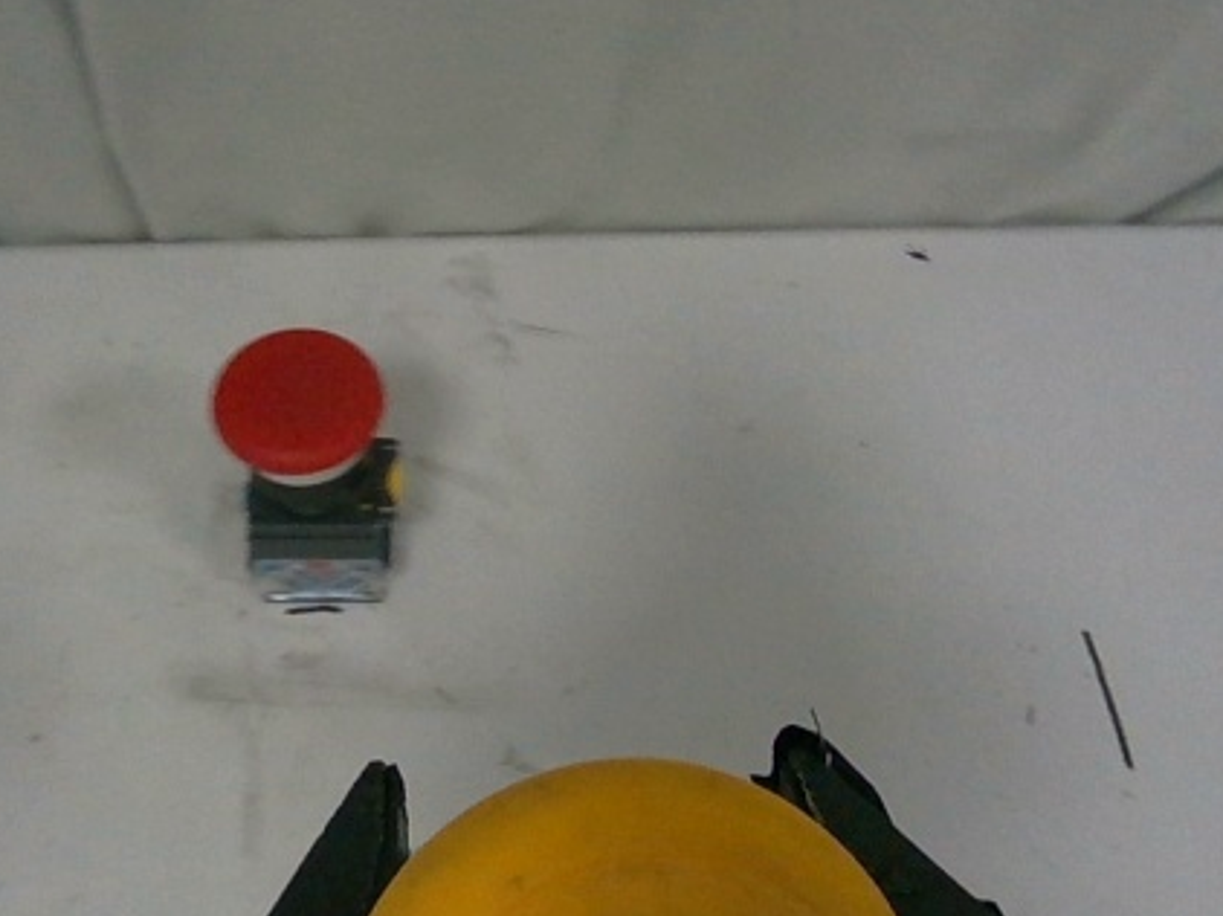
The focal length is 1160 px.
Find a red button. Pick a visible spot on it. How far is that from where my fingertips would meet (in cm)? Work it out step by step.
Where the fingertips would meet: at (538, 777), depth ~ 10.0 cm
Red button: at (302, 395), depth ~ 25.1 cm
Forward = object depth - fingertip depth = 25.1 - 10.0 = 15.1 cm
Right of the fingertips ~ -3.9 cm
Down from the fingertips ~ -4.9 cm
Straight-line distance = sqrt(forward**2 + right**2 + down**2) = sqrt(15.1**2 + (-3.9)**2 + (-4.9)**2) = 16.3 cm
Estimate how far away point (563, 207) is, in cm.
35.3
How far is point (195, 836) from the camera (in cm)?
27.8
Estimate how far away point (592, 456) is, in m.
0.33
